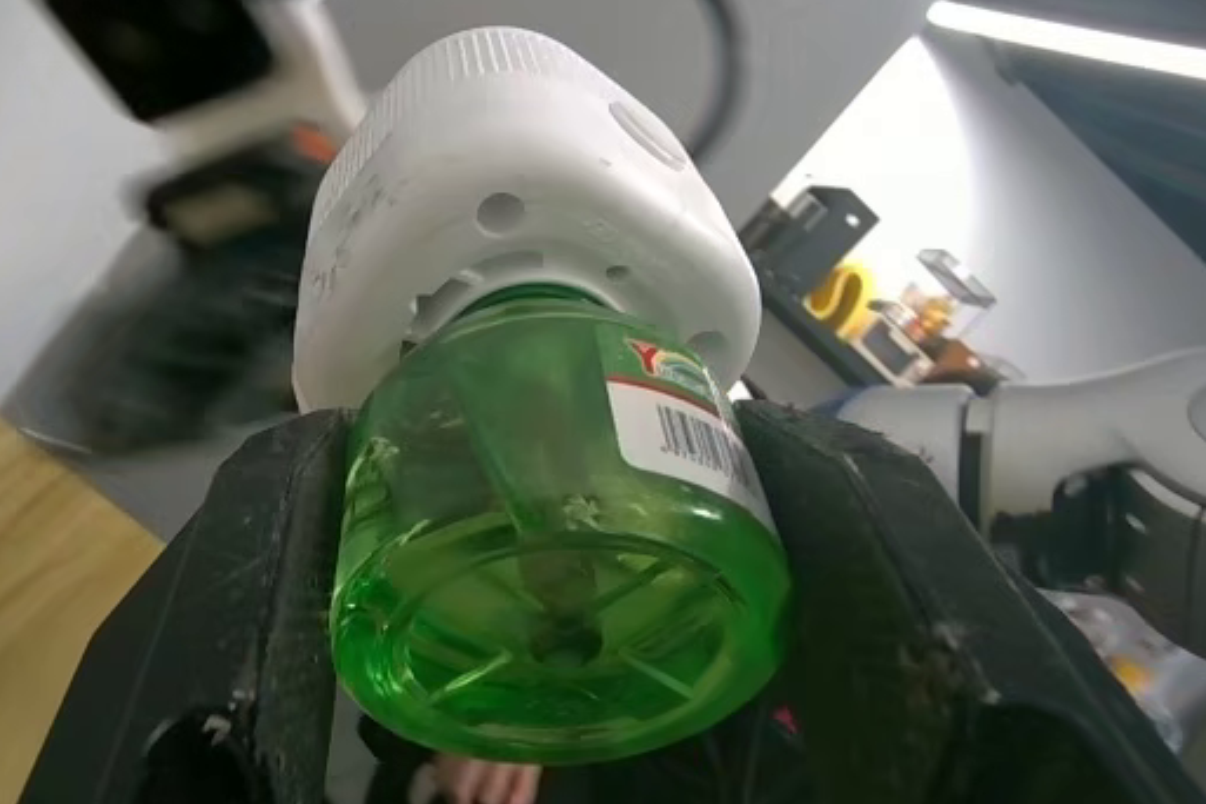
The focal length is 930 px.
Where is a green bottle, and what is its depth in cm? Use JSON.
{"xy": [565, 586], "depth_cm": 7.7}
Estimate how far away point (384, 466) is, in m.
0.084
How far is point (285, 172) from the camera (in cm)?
19.9
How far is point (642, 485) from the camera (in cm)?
7.4
